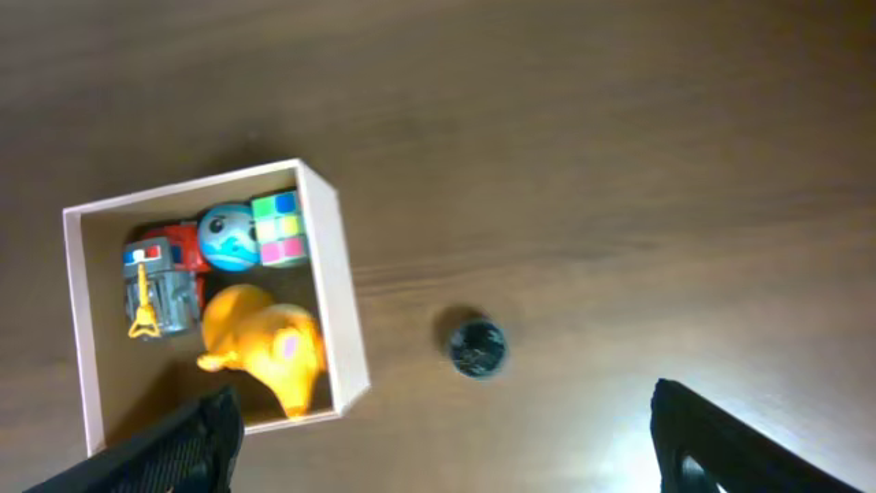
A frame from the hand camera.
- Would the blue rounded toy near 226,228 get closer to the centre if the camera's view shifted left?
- yes
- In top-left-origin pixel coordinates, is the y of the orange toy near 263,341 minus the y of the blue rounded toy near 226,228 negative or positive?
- positive
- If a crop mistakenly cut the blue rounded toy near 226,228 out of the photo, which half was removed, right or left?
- left
